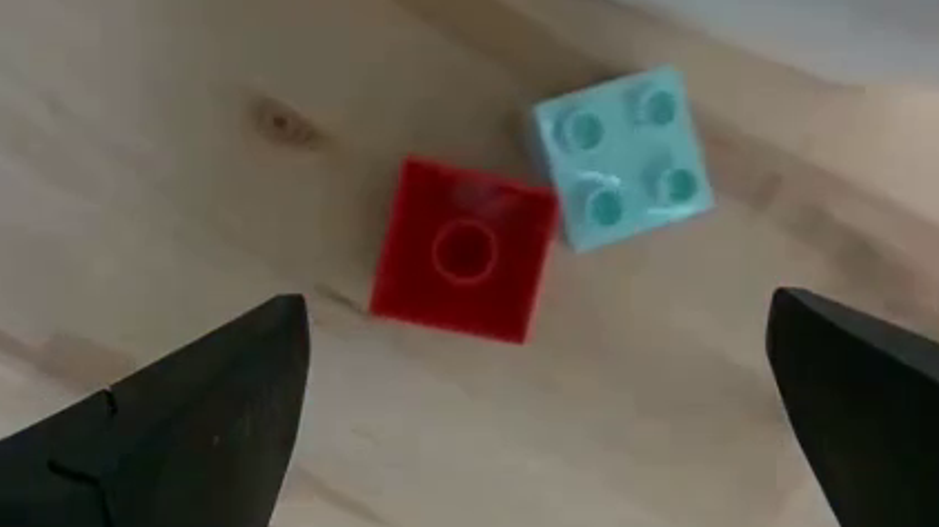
(1) Is the square red brick at pixel x=475, y=221 too wide to fit between gripper fingers that open to 2 inches? (yes/no)
Solution: No
(2) The light blue brick at pixel x=617, y=145 wider than 3.1 inches? (yes/no)
Solution: No
(3) The light blue brick at pixel x=617, y=145 stays where it is. Does the square red brick at pixel x=475, y=221 need to be moved left or right to reach it?
Solution: Right
